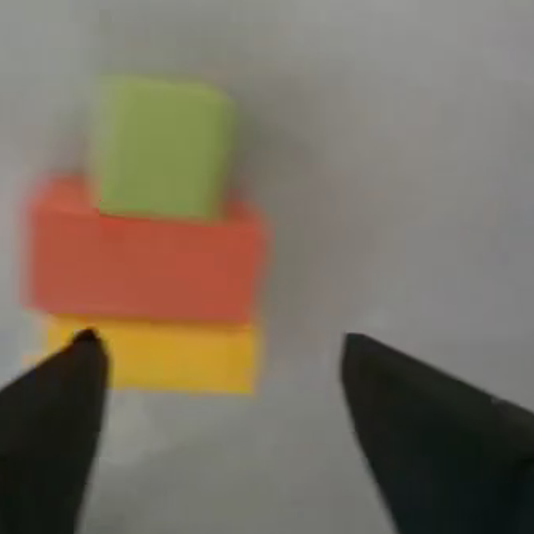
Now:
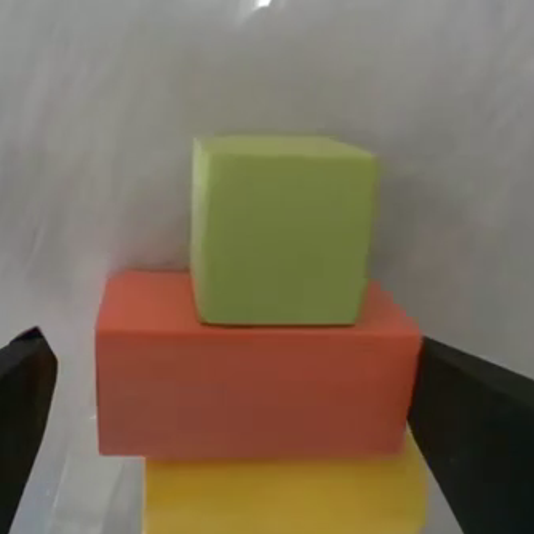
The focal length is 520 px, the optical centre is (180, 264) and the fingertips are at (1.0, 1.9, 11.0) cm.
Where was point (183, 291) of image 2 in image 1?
[89, 188]
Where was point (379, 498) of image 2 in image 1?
[223, 353]
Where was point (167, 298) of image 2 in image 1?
[80, 191]
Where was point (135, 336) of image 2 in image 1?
[60, 216]
